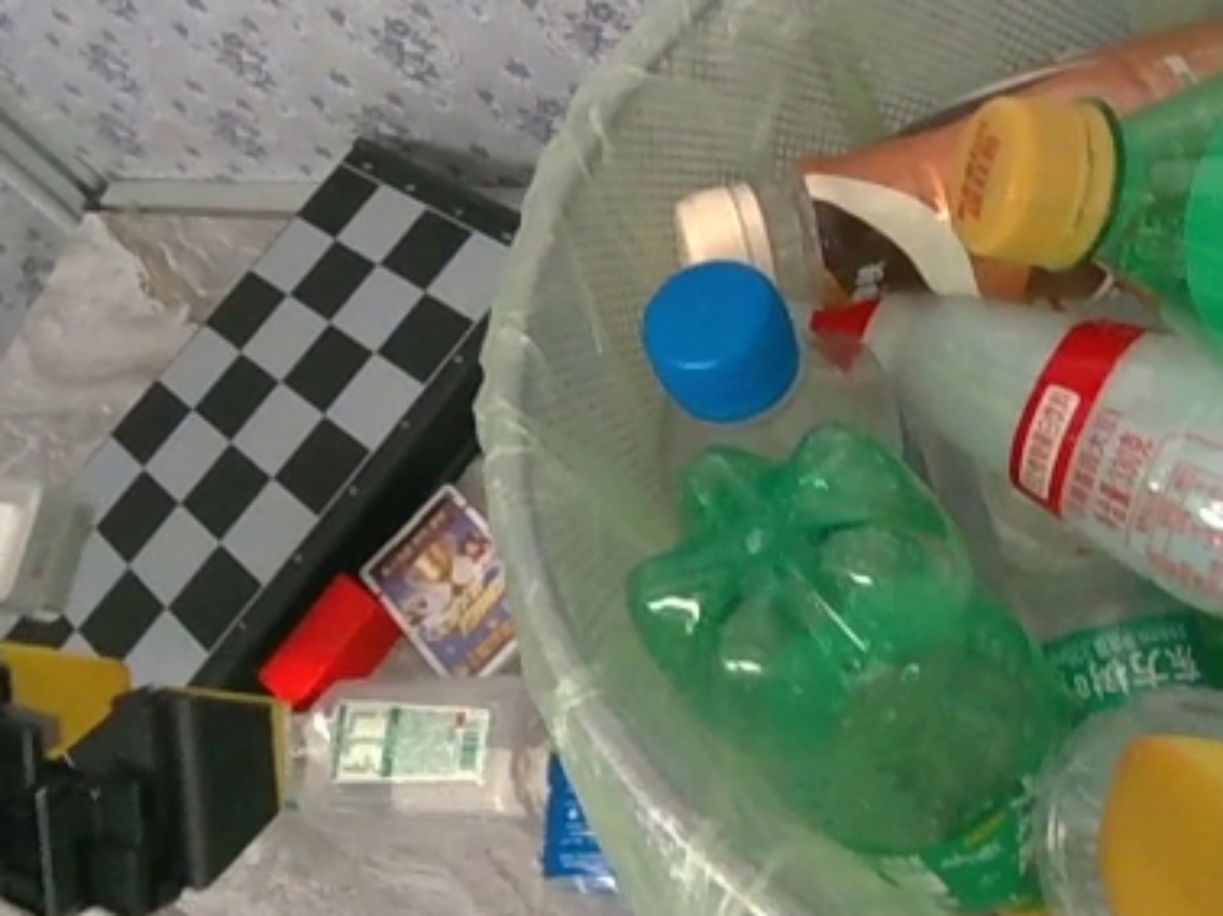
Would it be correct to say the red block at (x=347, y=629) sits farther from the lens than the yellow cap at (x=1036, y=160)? yes
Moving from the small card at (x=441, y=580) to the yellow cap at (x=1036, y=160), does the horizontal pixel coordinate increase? yes
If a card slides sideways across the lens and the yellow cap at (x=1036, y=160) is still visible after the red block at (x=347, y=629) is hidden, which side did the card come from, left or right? left
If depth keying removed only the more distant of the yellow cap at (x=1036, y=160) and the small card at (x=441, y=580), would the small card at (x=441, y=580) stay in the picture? no
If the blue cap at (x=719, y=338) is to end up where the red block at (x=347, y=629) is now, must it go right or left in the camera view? left
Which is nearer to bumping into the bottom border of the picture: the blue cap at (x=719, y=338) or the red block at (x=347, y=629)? the red block
